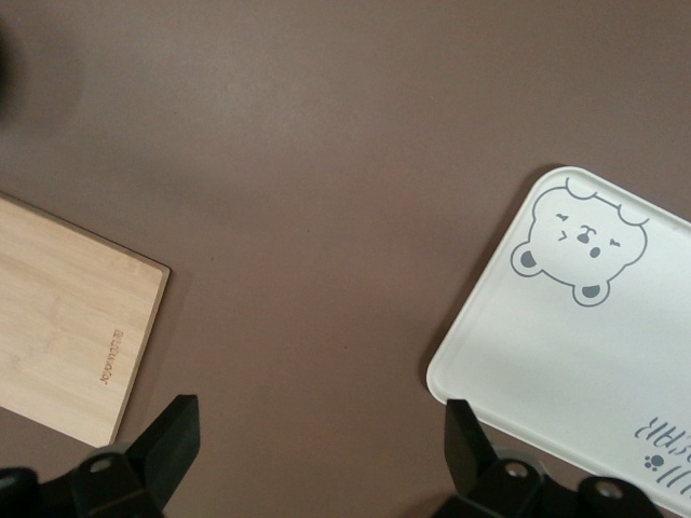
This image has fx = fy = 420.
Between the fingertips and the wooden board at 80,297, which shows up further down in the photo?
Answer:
The fingertips
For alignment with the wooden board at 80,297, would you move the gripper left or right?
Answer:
Left
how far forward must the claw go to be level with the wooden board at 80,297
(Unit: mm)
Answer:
Approx. 278 millimeters
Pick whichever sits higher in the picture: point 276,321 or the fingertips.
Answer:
Point 276,321
